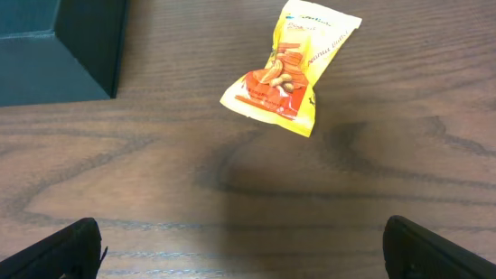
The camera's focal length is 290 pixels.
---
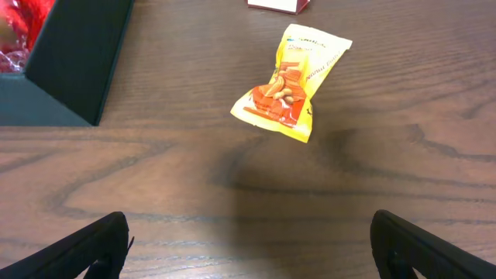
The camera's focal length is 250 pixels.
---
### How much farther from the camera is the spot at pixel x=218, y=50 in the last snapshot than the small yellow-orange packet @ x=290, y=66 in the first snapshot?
6.1 centimeters.

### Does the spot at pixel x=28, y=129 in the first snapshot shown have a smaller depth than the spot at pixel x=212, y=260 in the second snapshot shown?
Nope.

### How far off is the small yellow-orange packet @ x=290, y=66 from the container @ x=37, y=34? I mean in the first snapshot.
Approx. 15.2 centimeters.

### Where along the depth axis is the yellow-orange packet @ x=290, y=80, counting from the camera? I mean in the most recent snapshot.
Approx. 19.9 centimeters.

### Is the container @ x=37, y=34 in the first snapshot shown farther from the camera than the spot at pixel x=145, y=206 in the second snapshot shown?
Nope.

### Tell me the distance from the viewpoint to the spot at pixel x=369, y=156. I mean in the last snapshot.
Approx. 21.0 centimeters.

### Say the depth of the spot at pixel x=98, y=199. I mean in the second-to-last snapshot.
Approx. 20.3 centimeters.

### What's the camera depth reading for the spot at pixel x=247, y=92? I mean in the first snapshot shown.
Approx. 20.0 centimeters.

